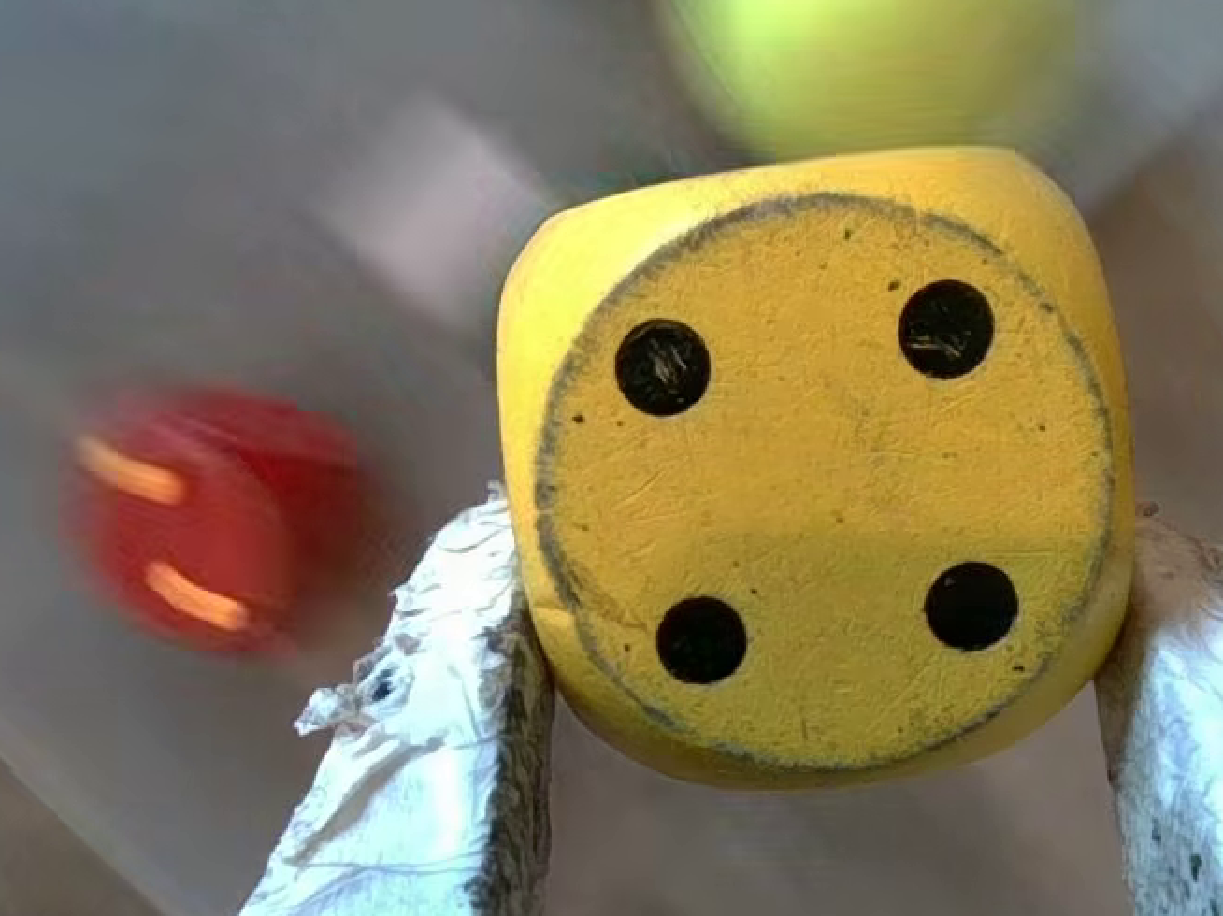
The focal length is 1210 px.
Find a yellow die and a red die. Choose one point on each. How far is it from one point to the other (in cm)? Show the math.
Yellow die: pixel (821, 464), depth ≈ 10.5 cm
Red die: pixel (210, 513), depth ≈ 26.7 cm
Offset in the image plane ≈ 12.2 cm
Depth offset = 26.7 − 10.5 = 16.2 cm
Straight-line distance = √(offset in the image plane² + depth offset²) = √(12.2² + 16.2²) = 20.3 cm
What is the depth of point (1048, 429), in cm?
10.4
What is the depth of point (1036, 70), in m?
0.23
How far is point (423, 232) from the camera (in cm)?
29.9
